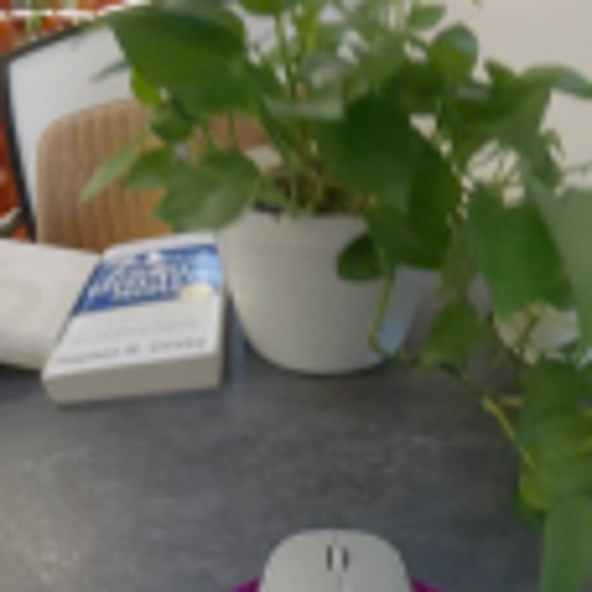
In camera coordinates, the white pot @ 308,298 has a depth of 27.9 cm.
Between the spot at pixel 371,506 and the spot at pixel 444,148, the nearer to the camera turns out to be the spot at pixel 444,148.
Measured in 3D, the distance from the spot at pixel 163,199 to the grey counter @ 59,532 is 19.8 cm.
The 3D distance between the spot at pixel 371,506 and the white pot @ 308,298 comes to 12.8 cm.
